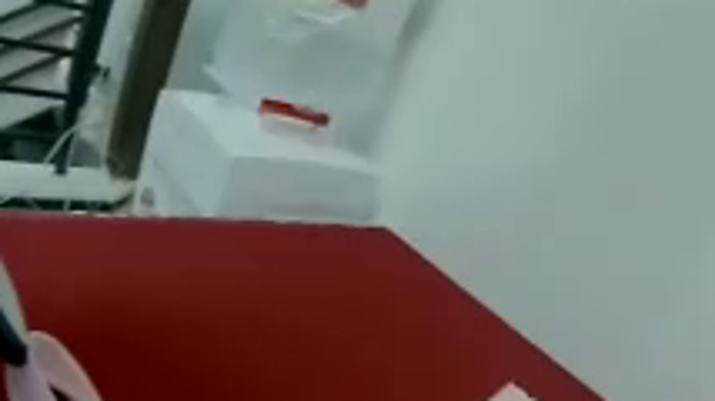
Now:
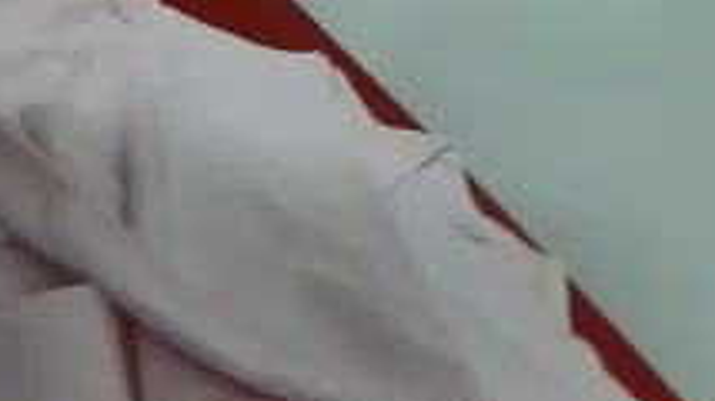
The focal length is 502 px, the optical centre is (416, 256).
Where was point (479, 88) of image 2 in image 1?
[651, 352]
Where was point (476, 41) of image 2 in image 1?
[638, 303]
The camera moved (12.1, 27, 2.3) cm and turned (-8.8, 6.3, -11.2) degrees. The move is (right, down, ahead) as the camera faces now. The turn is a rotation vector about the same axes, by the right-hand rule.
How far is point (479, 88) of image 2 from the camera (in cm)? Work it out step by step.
Same point in image 1: (651, 352)
Lens distortion: too large to triangulate
Depth by eye: about 57.7 cm
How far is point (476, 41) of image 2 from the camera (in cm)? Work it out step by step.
Same point in image 1: (638, 303)
Lens distortion: too large to triangulate
Depth by eye: about 57.9 cm
